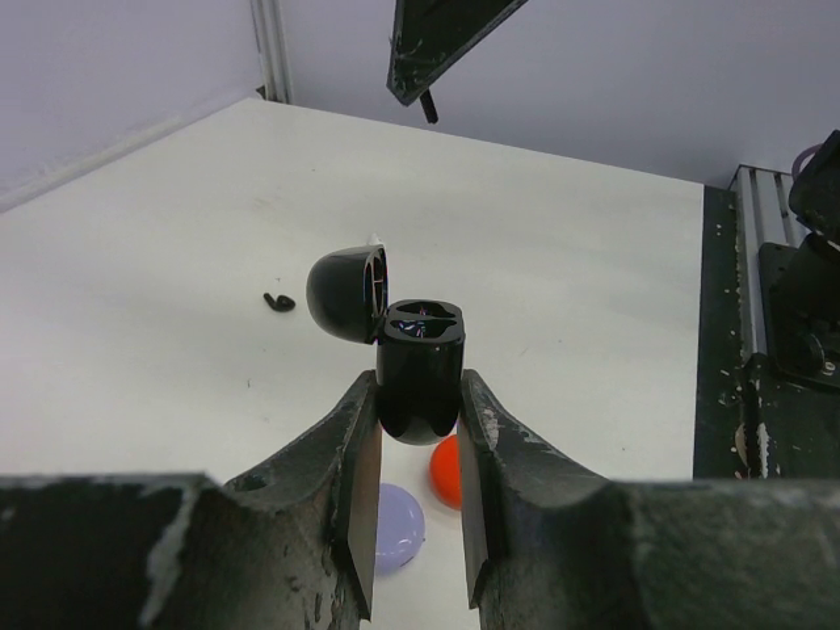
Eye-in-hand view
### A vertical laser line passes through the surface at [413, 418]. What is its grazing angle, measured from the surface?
17 degrees

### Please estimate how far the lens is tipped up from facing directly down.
49 degrees

